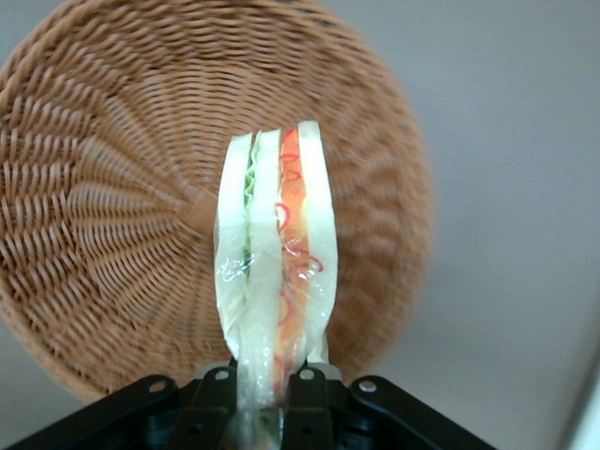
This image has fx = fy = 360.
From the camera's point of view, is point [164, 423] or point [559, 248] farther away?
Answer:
point [559, 248]
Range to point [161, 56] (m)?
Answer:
0.249 m
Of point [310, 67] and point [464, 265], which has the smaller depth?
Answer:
point [310, 67]
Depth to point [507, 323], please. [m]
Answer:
0.280 m
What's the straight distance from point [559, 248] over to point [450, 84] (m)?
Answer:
0.147 m
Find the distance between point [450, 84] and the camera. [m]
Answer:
0.260 m
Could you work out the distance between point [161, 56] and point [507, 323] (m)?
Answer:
0.321 m
